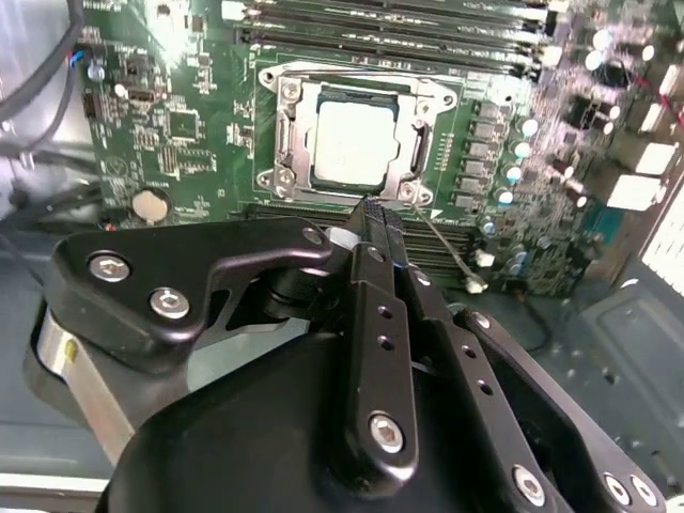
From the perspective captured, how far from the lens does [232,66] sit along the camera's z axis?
0.21 m

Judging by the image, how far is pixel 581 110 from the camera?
22.1cm

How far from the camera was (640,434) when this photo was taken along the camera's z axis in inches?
7.19

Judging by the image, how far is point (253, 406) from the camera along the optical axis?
65mm

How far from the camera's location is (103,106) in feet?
0.73

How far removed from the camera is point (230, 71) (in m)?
0.21

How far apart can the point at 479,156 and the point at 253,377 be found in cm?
20.4

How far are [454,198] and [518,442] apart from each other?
0.19m

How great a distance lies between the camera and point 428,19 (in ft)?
0.66

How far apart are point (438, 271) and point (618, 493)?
0.671 feet

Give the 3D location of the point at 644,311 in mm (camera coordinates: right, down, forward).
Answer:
(152, 29, 209)

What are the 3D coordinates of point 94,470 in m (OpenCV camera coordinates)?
(-0.086, 0.076, 0.147)

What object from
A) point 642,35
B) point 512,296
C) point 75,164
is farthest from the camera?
point 512,296

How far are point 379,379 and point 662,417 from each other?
174 millimetres

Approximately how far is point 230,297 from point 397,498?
54 millimetres

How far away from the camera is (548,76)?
216 mm

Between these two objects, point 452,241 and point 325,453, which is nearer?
point 325,453

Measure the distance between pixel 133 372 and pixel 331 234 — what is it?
7.0cm

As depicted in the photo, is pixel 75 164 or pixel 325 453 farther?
pixel 75 164

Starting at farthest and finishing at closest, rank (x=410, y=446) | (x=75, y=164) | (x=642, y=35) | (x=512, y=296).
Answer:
(x=512, y=296)
(x=75, y=164)
(x=642, y=35)
(x=410, y=446)

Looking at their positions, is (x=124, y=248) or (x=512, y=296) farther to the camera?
(x=512, y=296)

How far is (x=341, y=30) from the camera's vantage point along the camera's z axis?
0.665 feet

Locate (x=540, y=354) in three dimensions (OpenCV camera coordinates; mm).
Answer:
(113, 56, 238)
